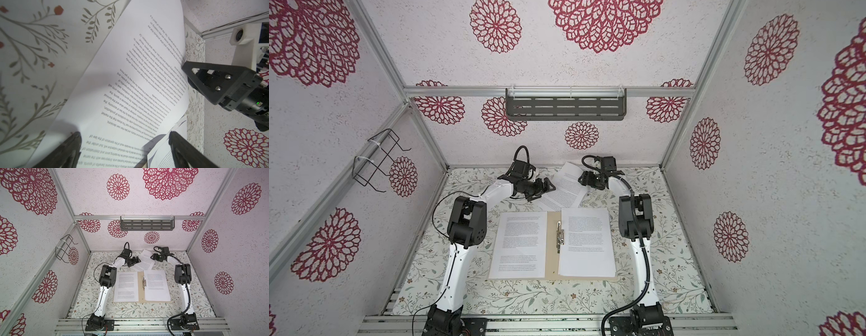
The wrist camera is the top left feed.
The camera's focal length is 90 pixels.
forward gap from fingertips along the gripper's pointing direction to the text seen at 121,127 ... 0.03 m.
